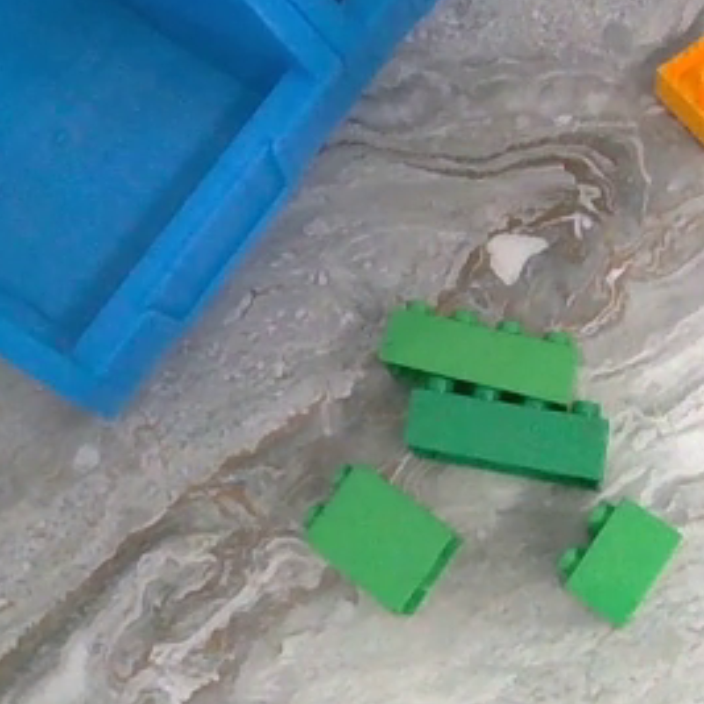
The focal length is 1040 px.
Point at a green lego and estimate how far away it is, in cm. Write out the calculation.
Location: (375, 533)
Endpoints: (328, 500), (434, 579)
Size in pixels = sqrt((434 - 328)^2 + (579 - 500)^2) = 132 px
Physical size ≈ 4.1 cm
Distance from the camera = focal length * physical size / size in pixels = 1040 * 4.1 / 132 = 32.3 cm
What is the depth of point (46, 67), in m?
0.47
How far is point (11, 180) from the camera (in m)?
0.45
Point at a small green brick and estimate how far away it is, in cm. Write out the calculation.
Location: (557, 446)
Endpoints: (406, 431), (608, 446)
Size in pixels = sqrt((608 - 406)^2 + (446 - 431)^2) = 203 px
Physical size ≈ 6.3 cm
Distance from the camera = focal length * physical size / size in pixels = 1040 * 6.3 / 203 = 32.3 cm
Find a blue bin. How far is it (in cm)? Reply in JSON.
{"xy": [30, 59], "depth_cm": 47.3}
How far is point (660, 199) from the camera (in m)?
0.38
